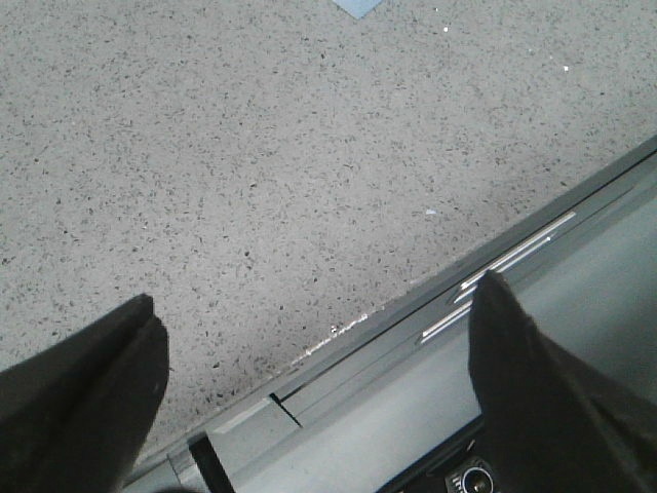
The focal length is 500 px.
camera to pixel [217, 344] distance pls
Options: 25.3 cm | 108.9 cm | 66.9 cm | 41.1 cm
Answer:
25.3 cm
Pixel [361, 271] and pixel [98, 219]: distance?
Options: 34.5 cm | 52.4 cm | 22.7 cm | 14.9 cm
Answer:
14.9 cm
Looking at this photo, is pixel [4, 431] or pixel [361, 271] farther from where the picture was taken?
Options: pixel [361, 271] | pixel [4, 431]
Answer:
pixel [361, 271]
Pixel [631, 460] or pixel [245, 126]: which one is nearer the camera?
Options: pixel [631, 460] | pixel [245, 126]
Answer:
pixel [631, 460]
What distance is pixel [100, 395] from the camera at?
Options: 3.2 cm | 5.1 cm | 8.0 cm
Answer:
8.0 cm
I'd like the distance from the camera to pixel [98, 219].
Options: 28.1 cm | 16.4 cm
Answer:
28.1 cm
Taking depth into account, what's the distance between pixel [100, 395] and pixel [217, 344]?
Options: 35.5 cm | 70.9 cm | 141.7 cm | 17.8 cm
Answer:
17.8 cm
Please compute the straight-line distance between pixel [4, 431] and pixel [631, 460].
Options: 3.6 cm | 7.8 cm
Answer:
7.8 cm
